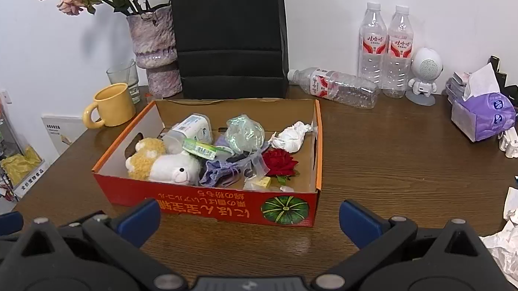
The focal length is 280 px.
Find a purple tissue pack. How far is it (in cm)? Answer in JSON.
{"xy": [481, 115], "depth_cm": 39.7}
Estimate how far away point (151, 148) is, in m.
0.43
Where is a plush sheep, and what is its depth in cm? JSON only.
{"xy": [172, 167], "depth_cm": 40.0}
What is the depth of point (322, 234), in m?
0.33
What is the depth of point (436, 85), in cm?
60.7
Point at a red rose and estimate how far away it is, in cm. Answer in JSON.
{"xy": [280, 160], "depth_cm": 41.6}
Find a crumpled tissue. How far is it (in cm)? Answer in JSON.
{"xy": [291, 136], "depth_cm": 46.3}
